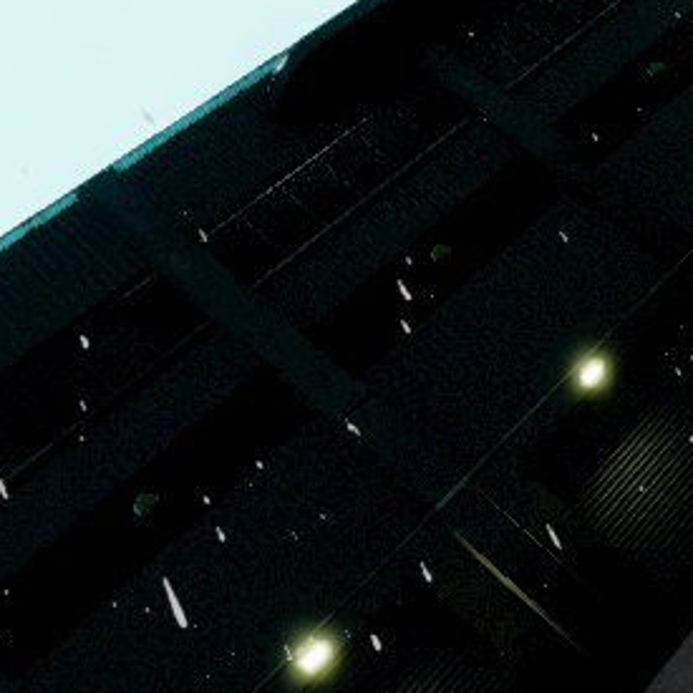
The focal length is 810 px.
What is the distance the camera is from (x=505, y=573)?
13.9 m

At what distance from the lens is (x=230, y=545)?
47.4 feet

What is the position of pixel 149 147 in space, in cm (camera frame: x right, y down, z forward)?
(-408, -403, 1892)

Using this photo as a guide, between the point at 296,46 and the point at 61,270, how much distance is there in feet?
22.8

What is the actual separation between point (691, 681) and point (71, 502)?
35.9ft

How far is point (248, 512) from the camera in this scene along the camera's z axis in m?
14.8

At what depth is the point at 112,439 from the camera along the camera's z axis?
15.5 metres

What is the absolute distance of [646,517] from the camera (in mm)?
15062

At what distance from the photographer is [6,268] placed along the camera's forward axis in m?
17.4

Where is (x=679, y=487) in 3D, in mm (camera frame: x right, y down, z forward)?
(6729, 2872, 15405)

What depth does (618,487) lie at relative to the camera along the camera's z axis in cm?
1539

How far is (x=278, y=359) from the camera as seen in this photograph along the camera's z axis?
53.1 feet

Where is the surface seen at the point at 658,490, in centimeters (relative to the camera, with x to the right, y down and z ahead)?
(629, 291, 1537)

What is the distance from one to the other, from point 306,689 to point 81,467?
5768 millimetres

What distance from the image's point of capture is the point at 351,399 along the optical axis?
1574cm
